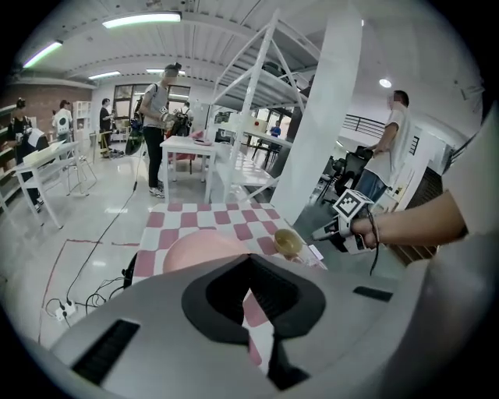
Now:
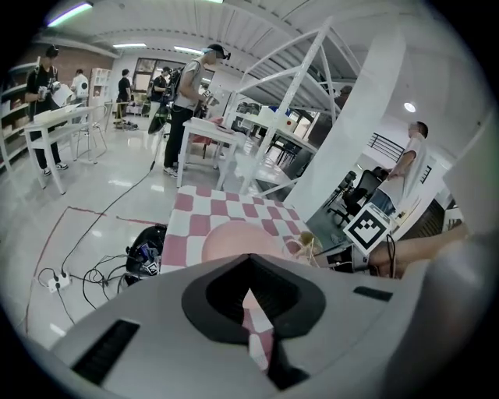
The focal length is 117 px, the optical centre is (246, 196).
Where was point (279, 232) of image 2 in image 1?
[253, 235]
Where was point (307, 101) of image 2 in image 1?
[275, 98]
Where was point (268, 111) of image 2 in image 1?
[235, 116]
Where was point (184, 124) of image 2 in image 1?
[161, 144]
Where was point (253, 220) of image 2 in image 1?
[225, 226]
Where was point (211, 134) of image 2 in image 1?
[188, 149]
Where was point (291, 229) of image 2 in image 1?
[268, 229]
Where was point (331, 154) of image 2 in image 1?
[306, 145]
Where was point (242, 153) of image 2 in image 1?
[222, 162]
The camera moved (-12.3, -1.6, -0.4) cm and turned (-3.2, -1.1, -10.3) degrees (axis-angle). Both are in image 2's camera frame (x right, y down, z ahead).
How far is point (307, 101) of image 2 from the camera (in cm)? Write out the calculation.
In image 1: (275, 98)
Lens distortion: too large to triangulate
Depth by eye: about 92.8 cm
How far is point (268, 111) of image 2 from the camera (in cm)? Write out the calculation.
In image 1: (235, 116)
Lens distortion: too large to triangulate
Depth by eye: about 80.5 cm
